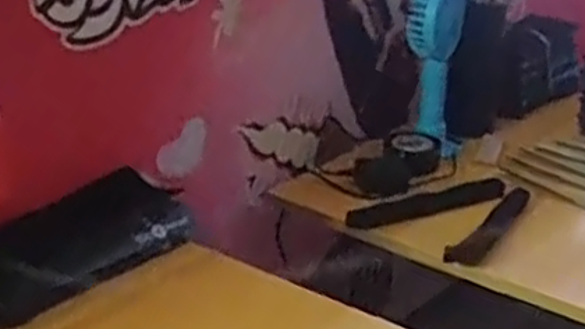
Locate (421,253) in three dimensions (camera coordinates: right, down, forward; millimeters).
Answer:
(133, 91, 903)

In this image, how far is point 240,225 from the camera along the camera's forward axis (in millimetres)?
1067

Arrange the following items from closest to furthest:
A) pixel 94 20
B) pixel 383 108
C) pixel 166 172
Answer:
1. pixel 94 20
2. pixel 166 172
3. pixel 383 108

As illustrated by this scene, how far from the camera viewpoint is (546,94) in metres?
1.226

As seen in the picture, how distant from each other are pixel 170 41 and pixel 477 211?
0.367m

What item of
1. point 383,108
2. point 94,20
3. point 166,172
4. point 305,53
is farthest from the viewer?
point 383,108

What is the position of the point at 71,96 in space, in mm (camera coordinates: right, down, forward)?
(-195, -60, 819)

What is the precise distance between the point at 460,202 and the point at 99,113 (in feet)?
1.315

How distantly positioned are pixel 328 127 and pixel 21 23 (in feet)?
1.434

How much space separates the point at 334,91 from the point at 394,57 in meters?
0.108

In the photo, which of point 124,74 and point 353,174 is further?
point 353,174

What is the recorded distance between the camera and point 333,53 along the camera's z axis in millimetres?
1051

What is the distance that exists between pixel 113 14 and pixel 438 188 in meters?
0.420

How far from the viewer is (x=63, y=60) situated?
78.9cm

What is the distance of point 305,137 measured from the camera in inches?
41.90

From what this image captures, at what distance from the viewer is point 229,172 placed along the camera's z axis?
1.016 m

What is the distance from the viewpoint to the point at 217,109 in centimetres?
96.9

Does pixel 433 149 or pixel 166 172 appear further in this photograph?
pixel 433 149

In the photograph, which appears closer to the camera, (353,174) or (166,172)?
(166,172)

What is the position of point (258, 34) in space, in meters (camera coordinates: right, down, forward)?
(-0.035, -0.140, 0.963)

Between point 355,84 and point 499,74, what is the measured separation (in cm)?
22.9

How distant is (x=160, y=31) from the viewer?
2.850 feet

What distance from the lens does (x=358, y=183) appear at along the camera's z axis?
1.040 m
